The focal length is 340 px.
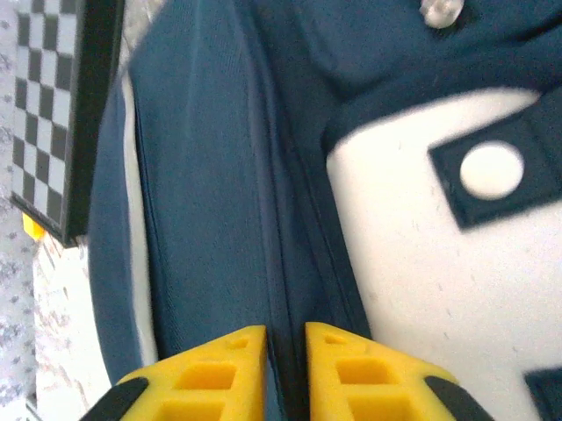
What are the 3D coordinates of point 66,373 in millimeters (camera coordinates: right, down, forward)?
(-339, 255, 532)

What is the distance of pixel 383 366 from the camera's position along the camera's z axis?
0.070m

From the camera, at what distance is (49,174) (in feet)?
1.384

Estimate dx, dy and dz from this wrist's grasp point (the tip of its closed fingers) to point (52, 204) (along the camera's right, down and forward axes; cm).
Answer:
(-28.8, -4.3, 33.1)

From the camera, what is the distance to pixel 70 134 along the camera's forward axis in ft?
1.261

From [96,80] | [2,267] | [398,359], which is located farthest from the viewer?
[2,267]

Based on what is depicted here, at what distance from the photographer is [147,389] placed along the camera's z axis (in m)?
0.061

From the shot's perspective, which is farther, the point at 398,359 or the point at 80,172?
the point at 80,172

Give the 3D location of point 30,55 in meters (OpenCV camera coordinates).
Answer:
(-0.320, -0.198, 0.431)

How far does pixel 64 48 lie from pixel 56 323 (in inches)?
16.19

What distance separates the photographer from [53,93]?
1.318 feet

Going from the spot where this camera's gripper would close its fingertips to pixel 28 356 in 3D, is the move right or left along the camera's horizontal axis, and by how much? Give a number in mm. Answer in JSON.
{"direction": "left", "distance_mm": 463}

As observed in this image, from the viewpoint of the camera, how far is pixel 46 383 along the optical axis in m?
0.579

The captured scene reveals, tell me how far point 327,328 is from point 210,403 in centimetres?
3.6

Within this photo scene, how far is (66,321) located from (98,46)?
1.315 ft

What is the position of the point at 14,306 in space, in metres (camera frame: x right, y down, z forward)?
(-0.467, 0.167, 0.591)

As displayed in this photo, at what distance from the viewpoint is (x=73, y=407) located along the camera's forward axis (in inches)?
20.69

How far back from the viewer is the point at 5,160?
568 mm

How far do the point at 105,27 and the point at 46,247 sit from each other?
321 millimetres

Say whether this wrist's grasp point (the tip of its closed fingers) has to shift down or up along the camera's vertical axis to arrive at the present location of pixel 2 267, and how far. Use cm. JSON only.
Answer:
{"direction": "down", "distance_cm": 6.0}

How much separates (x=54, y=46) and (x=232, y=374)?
0.468 meters

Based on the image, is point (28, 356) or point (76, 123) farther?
point (28, 356)

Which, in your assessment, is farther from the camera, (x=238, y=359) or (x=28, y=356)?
(x=28, y=356)

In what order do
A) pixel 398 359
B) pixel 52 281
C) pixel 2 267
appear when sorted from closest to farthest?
1. pixel 398 359
2. pixel 52 281
3. pixel 2 267

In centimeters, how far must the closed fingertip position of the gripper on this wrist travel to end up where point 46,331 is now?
63.2

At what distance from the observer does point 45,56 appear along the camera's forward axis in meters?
0.407

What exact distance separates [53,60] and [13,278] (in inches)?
16.07
